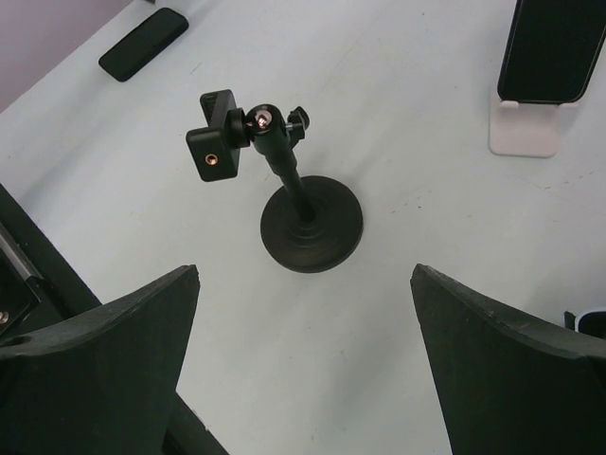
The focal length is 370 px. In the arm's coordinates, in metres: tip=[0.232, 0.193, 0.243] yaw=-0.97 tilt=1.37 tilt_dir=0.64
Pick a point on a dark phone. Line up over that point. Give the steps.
Dark phone: pixel (556, 35)
Where the gripper would land: (354, 358)
Offset right in the image: about 0.201 m
Offset up in the image: about 0.246 m
Image right, in the arm's axes = (cos(yaw), sin(yaw)) = (cos(-0.97), sin(-0.97)) = (0.565, -0.825)
Image up, in the arm's axes = (-sin(yaw), cos(yaw)) = (0.825, 0.565)
Move = offset right * image right + offset up * image up = 0.201 * (0.565, -0.825) + 0.246 * (0.825, 0.565) = (0.317, -0.027) m
Target = tip + move = (0.232, 0.193) + (0.317, -0.027) = (0.549, 0.166) m
Distance to move = sqrt(0.317^2 + (-0.027)^2) = 0.318 m
Lined up before the move (within 0.02 m)? 0.318 >= 0.02, so no
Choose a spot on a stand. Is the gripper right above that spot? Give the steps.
Stand: pixel (525, 130)
Where the gripper would land: (354, 358)
Offset right in the image: about 0.199 m
Offset up in the image: about 0.227 m
Image right, in the arm's axes = (cos(yaw), sin(yaw)) = (cos(-0.97), sin(-0.97)) = (0.565, -0.825)
Image up, in the arm's axes = (-sin(yaw), cos(yaw)) = (0.825, 0.565)
Move = offset right * image right + offset up * image up = 0.199 * (0.565, -0.825) + 0.227 * (0.825, 0.565) = (0.300, -0.036) m
Target = tip + move = (0.232, 0.193) + (0.300, -0.036) = (0.532, 0.157) m
Distance to move = sqrt(0.300^2 + (-0.036)^2) = 0.302 m
Lined up (within 0.02 m)? 0.302 >= 0.02, so no
